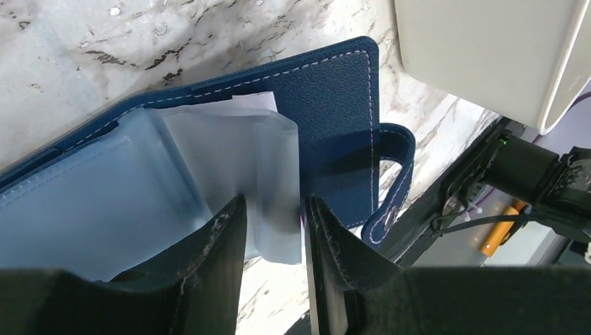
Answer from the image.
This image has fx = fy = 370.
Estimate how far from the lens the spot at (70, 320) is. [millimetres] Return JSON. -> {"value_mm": 35}
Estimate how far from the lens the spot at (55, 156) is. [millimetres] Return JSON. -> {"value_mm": 103}
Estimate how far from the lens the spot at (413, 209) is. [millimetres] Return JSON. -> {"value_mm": 352}
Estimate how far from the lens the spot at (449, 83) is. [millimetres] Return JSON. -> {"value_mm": 187}
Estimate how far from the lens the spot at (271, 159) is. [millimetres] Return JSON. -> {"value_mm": 120}
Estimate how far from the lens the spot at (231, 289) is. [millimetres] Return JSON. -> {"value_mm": 106}
